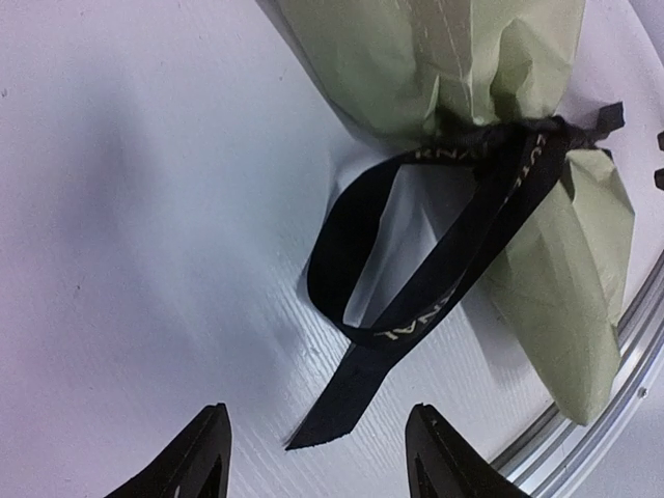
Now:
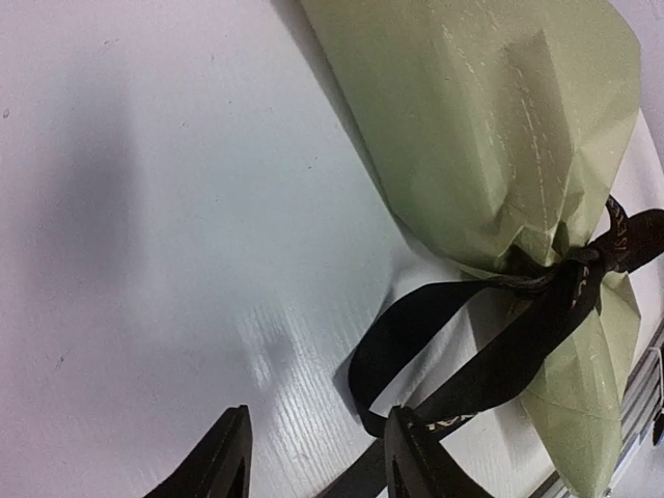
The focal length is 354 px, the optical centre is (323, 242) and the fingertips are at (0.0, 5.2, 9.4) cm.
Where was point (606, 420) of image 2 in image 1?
[590, 318]
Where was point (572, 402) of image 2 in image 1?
[543, 292]
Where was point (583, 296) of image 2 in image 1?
[539, 165]
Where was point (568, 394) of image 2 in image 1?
[537, 283]
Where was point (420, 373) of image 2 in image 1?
[380, 273]
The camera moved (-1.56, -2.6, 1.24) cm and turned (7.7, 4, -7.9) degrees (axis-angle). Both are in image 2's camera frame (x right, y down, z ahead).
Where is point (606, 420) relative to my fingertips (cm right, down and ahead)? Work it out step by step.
In image 1: (590, 318)
Lens distortion: too large to triangulate
Estimated depth ≈ 12.0 cm
Right of the camera ≈ 14.0 cm
Down from the camera ≈ 8.8 cm
From the fingertips = (right, down, depth) − fingertips = (14.0, 8.8, 12.0) − (0.0, 5.2, 9.4) = (14.0, 3.6, 2.6) cm
Between the fingers? no
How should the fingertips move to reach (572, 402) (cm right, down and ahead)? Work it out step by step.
In image 1: (543, 292)
Lens distortion: too large to triangulate
Estimated depth ≈ 13.2 cm
Right of the camera ≈ 12.3 cm
Down from the camera ≈ 7.9 cm
From the fingertips = (right, down, depth) − fingertips = (12.3, 7.9, 13.2) − (0.0, 5.2, 9.4) = (12.3, 2.7, 3.8) cm
Between the fingers? no
